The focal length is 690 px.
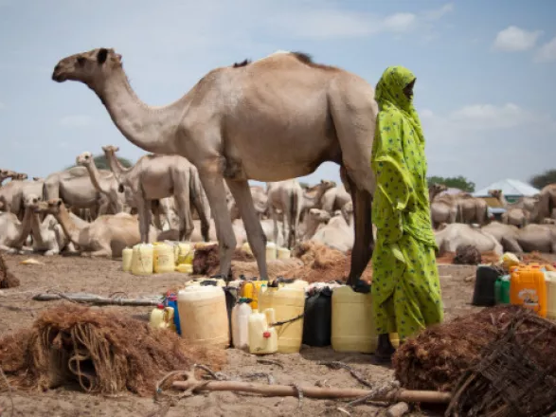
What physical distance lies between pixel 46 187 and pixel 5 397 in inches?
832

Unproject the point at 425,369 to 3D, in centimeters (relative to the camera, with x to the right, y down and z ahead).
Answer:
(97, 106, 453)

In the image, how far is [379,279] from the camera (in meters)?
5.96

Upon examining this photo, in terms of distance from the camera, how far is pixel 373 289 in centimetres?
601

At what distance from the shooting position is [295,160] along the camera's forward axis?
26.2 feet

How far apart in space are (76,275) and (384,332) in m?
8.53

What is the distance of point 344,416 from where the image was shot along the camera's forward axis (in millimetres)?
4398

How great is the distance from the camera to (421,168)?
602 cm

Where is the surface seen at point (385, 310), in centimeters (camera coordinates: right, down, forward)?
(93, 88, 598)

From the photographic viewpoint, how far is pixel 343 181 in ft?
25.6

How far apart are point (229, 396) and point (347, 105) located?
146 inches

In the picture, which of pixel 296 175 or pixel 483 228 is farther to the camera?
pixel 483 228

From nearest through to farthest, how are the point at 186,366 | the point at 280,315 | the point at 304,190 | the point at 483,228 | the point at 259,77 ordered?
the point at 186,366 < the point at 280,315 < the point at 259,77 < the point at 483,228 < the point at 304,190

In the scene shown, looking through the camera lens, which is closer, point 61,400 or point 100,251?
point 61,400

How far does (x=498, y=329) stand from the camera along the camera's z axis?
176 inches

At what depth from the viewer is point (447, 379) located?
14.5 ft

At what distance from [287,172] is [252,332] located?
8.01ft

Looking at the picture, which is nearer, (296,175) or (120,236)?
(296,175)

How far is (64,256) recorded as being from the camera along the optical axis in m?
17.8

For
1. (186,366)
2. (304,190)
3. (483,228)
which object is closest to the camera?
(186,366)

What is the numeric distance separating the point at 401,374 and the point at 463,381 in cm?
54

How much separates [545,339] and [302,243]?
998 cm

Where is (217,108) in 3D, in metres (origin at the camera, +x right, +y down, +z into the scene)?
(-0.71, -1.18, 8.10)
